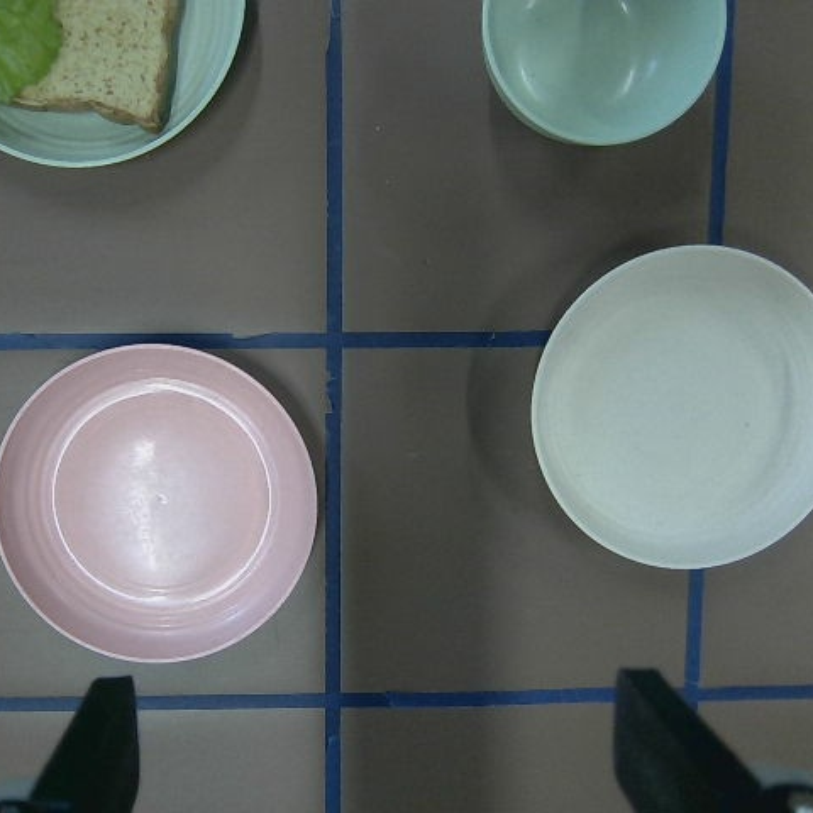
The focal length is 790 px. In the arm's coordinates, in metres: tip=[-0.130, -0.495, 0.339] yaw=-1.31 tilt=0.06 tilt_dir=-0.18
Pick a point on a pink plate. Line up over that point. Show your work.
Pink plate: pixel (156, 481)
Spot straight below the gripper: (318, 467)
Offset right in the image ≈ -0.105 m
Offset up in the image ≈ -0.006 m
Image right, in the arm's axes = (cos(yaw), sin(yaw)) = (cos(-1.31), sin(-1.31)) = (0.258, -0.966)
Image up, in the arm's axes = (-sin(yaw), cos(yaw)) = (0.966, 0.258)
Move = offset right * image right + offset up * image up = -0.105 * (0.258, -0.966) + (-0.006) * (0.966, 0.258) = (-0.033, 0.100) m
New position = tip + move = (-0.130, -0.495) + (-0.033, 0.100) = (-0.163, -0.395) m
Distance to move = sqrt((-0.033)^2 + 0.100^2) = 0.105 m
Lined up before moving (within 0.02 m)? 0.105 >= 0.02, so no
